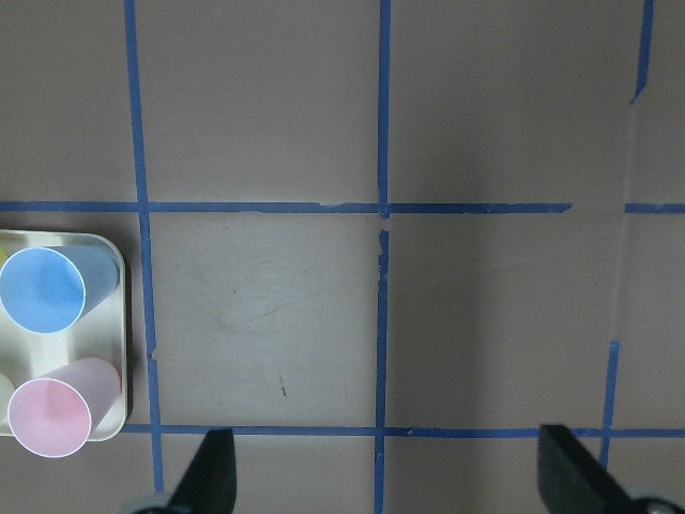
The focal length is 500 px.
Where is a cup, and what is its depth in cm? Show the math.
Pixel: (56, 409)
Endpoints: (52, 372), (82, 445)
Size in pixels = sqrt((82 - 52)**2 + (445 - 372)**2) = 79 px
True size ~ 7.3 cm
Distance from the camera = focal length * true size / size in pixels = 500 * 7.3 / 79 = 46.2 cm
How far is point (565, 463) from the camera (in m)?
0.126
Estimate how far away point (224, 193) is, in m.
0.494
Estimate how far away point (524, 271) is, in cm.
50.2
